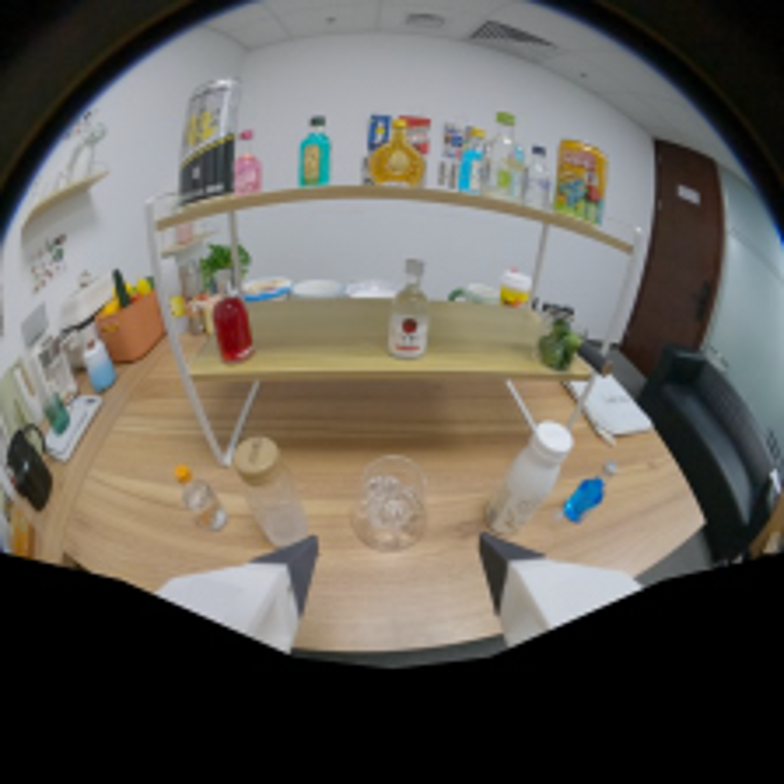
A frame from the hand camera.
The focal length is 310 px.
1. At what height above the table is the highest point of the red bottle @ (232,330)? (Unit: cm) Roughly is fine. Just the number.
23
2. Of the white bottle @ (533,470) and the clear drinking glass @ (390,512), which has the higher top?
white bottle
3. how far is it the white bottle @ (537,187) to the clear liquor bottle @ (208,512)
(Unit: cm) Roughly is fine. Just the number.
54
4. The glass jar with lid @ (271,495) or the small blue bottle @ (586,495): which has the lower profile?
small blue bottle
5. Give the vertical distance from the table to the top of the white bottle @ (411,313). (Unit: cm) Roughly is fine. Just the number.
23
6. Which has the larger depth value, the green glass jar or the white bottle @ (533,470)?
green glass jar
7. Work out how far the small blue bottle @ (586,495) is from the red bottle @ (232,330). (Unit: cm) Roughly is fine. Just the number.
44
